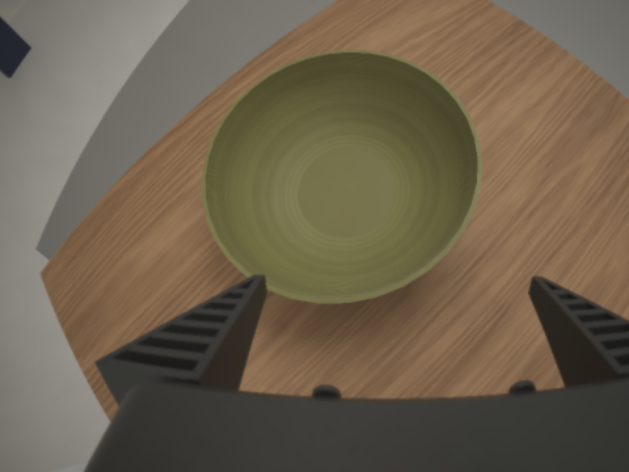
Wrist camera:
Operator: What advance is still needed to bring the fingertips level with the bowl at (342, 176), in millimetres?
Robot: About 179mm.
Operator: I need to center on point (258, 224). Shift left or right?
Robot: Left.
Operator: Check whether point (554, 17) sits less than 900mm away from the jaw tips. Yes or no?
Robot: Yes.
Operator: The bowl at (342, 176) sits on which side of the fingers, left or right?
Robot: Left.
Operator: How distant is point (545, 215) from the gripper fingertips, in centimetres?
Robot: About 19.8cm.
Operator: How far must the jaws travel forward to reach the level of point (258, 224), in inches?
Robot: About 5.6in.
